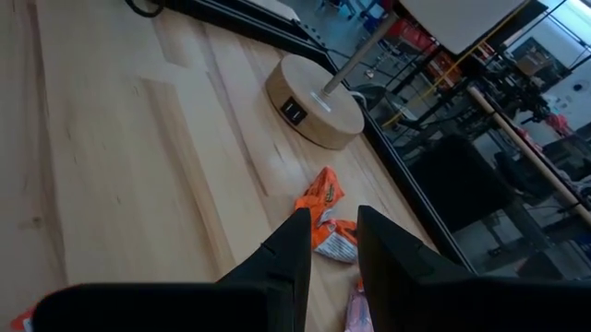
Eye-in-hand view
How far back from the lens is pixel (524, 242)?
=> Its depth is about 235.3 centimetres.
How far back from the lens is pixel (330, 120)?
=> Its depth is about 35.0 centimetres.
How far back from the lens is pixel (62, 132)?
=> Its depth is about 18.6 centimetres.
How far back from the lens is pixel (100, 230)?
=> Its depth is about 16.7 centimetres.
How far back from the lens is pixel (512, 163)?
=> Its depth is about 247.1 centimetres.
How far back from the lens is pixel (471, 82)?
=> Its depth is about 264.9 centimetres.
